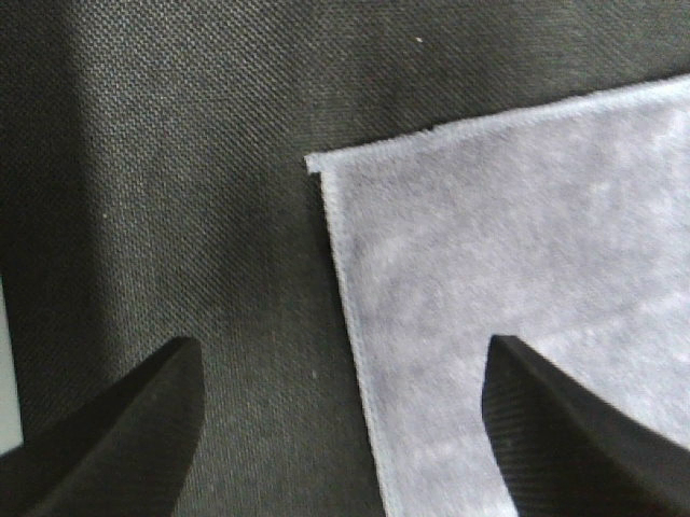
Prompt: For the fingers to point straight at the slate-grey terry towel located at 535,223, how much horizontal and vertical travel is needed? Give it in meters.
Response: right by 0.066 meters, up by 0.012 meters

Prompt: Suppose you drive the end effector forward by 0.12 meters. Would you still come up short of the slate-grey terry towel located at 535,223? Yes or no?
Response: no

